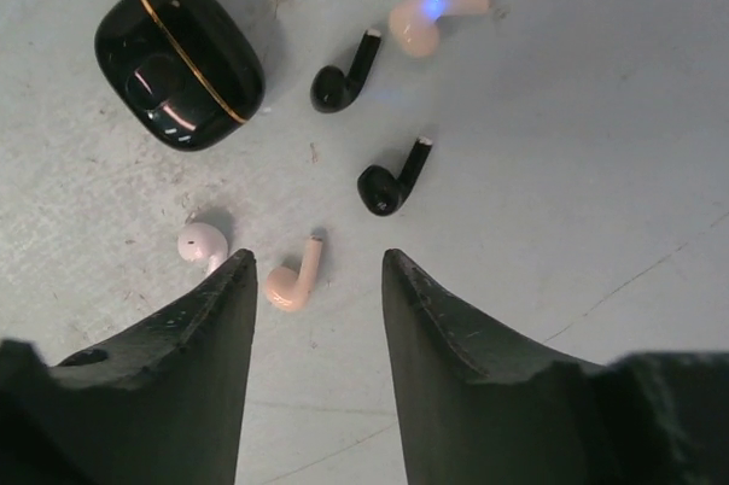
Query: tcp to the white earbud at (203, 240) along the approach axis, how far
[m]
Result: 0.029 m.
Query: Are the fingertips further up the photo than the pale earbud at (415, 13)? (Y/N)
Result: N.
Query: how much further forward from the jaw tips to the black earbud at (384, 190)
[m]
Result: 0.036 m.
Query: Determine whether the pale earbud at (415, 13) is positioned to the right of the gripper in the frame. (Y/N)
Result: Y.
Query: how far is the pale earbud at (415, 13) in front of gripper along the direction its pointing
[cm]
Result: 6.3 cm.
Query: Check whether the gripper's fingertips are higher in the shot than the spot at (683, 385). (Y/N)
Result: Y.
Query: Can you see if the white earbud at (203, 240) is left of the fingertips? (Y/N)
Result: Y.
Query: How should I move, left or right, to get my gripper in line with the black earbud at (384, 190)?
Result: Right.
